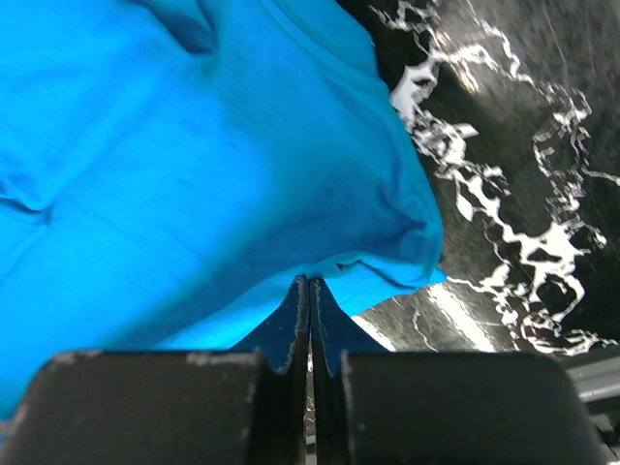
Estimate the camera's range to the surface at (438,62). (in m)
Roughly 0.161 metres.

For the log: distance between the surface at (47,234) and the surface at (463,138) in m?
Roughly 0.274 metres.

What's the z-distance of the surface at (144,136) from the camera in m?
Roughly 0.201 metres.

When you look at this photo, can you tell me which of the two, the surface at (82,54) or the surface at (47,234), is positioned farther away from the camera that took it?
The surface at (47,234).

